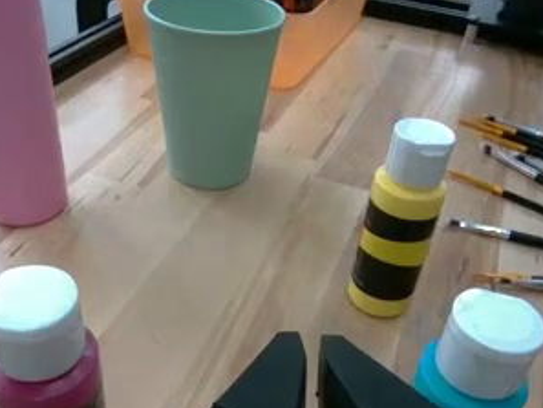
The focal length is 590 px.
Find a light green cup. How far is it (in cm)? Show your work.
Position in the image: (207, 105)
Edge pixels: (158, 87), (267, 87)
Size in pixels = 267 - 158 = 109 px
Actual size ~ 6.6 cm
Distance = focal length * actual size / size in pixels = 590 * 6.6 / 109 = 35.7 cm
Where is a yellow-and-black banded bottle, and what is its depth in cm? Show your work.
Position in the image: (406, 198)
Edge pixels: (377, 316), (426, 119)
Size in pixels = sqrt((426 - 377)**2 + (316 - 119)**2) = 203 px
Actual size ~ 10.1 cm
Distance = focal length * actual size / size in pixels = 590 * 10.1 / 203 = 29.4 cm
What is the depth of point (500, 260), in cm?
36.4
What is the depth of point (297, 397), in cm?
8.0
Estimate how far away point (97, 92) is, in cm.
50.6
